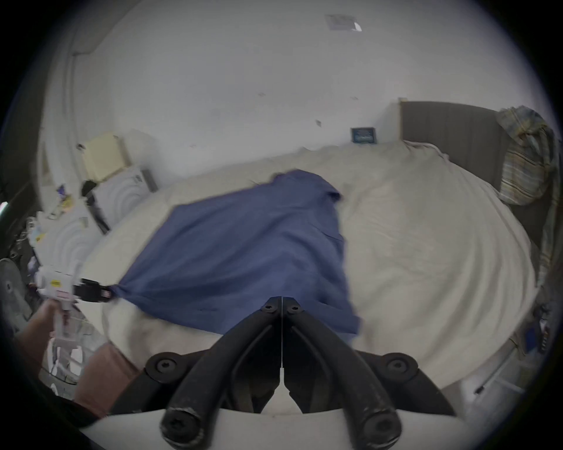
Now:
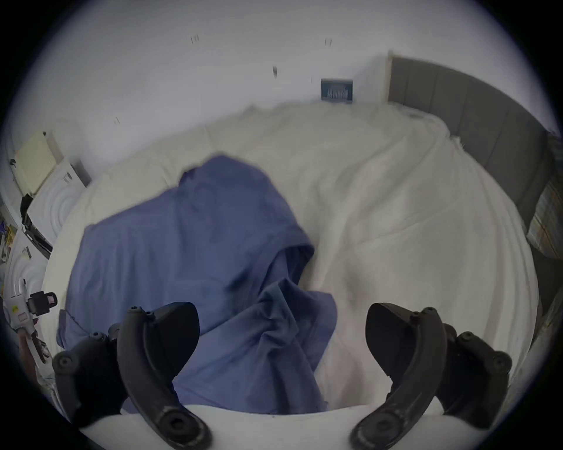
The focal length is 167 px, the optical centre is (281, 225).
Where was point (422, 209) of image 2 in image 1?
[404, 193]
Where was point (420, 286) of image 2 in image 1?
[400, 219]
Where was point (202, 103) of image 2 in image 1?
[264, 143]
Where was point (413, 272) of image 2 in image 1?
[395, 214]
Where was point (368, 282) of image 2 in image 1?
[371, 215]
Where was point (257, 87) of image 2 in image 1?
[305, 134]
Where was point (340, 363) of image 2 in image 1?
[361, 241]
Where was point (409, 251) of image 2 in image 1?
[393, 207]
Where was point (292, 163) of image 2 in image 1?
[334, 178]
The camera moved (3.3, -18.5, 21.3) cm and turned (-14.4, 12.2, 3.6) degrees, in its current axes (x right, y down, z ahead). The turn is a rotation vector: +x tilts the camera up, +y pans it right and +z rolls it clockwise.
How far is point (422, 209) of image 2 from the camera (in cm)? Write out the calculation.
Match in image 1: (404, 193)
Lens distortion: too large to triangulate
Depth by eye ≈ 19.6 cm
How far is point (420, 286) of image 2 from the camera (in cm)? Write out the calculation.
Match in image 1: (400, 219)
Lens distortion: too large to triangulate
Depth by eye ≈ 14.0 cm
